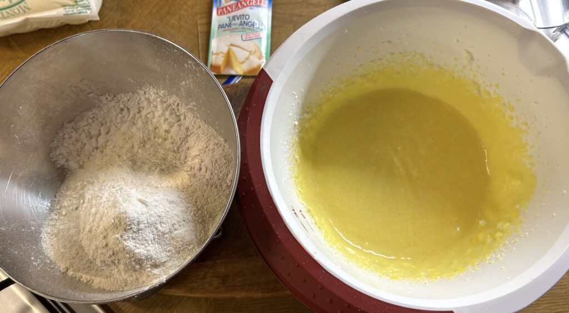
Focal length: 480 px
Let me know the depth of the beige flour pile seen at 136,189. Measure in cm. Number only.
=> 42.0
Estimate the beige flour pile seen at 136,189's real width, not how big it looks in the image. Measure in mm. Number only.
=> 181
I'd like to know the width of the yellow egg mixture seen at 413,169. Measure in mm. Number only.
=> 224
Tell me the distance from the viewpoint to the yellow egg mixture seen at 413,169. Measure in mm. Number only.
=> 502
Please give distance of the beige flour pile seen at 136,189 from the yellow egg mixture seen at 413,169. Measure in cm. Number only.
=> 27.8
